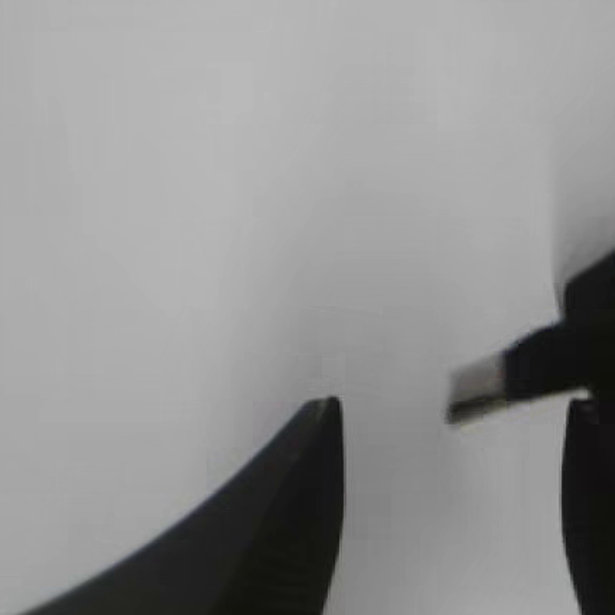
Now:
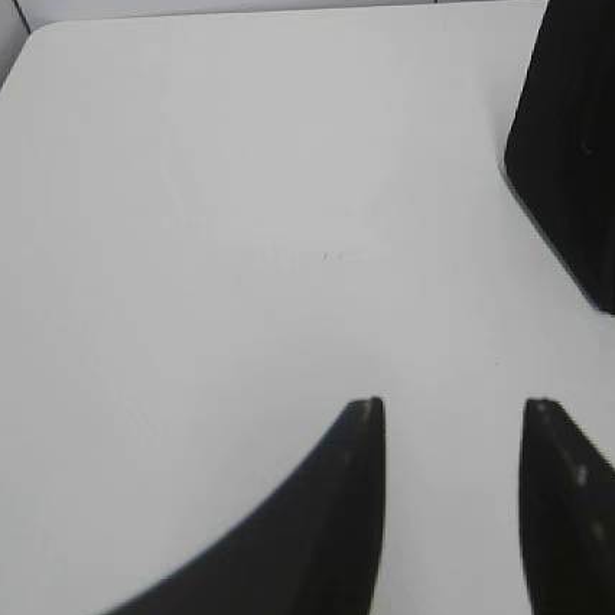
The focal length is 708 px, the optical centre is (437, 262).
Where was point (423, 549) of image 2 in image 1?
out of view
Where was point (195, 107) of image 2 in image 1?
[135, 123]
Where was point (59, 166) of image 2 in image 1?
out of view
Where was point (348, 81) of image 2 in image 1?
[360, 81]
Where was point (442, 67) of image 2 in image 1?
[502, 58]
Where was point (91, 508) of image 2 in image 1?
out of view
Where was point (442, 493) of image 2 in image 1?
out of view
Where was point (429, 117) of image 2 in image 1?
[472, 169]
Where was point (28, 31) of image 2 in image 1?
out of view
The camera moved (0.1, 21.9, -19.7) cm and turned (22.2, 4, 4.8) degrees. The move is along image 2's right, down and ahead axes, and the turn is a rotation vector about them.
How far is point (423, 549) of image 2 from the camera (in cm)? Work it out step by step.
Match in image 1: out of view, so can't triangulate
Depth by eye: about 34.9 cm
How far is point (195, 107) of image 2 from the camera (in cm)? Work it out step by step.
Match in image 1: (135, 123)
Lens distortion: small
Without the rotation = (135, 123) rotated by (-22.2, -4, -4.8) degrees = (73, 430)
Parallax in y = 430 - 107 = 323 px
Pixels from centre = 430 - 262 = 168 px
Depth = (focal length * move down - pixels from centre * move ahead) / parallax = (708 * 21.9 - 168 * (-19.7)) / 323 = (15505.2 - (-3309.6)) / 323 = 18814.8 / 323 = 58.3 cm
